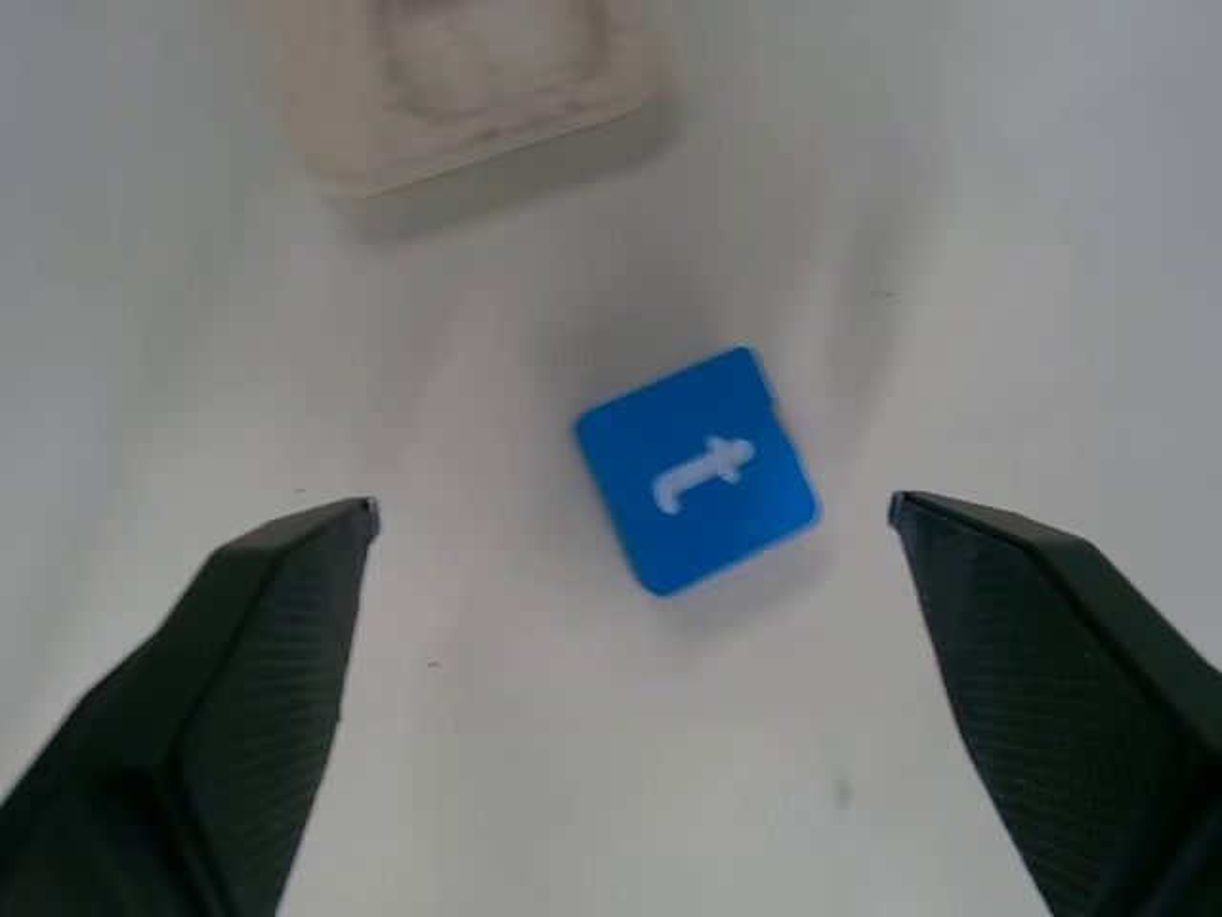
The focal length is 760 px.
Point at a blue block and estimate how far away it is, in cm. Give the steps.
Pixel: (694, 459)
Edge pixels: (659, 382), (738, 562)
Apparent span = sqrt((738 - 659)^2 + (562 - 382)^2) = 197 px
Actual span ≈ 3.3 cm
Depth = focal length * actual span / apparent span = 760 * 3.3 / 197 = 12.7 cm
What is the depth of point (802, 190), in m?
0.14
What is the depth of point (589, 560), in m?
0.13
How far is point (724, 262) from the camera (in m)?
0.14
